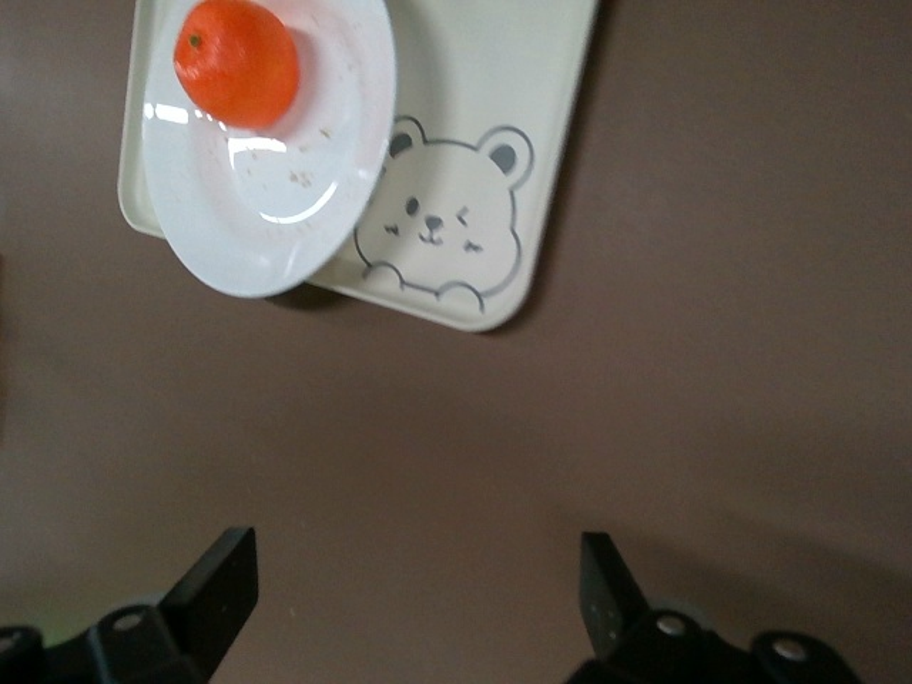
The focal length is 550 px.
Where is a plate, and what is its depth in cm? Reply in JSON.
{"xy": [254, 207], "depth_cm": 38.8}
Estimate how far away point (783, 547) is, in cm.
24.5
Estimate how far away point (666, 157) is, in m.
0.26
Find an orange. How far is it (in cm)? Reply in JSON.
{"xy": [235, 56], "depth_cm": 32.0}
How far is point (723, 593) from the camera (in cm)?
25.8
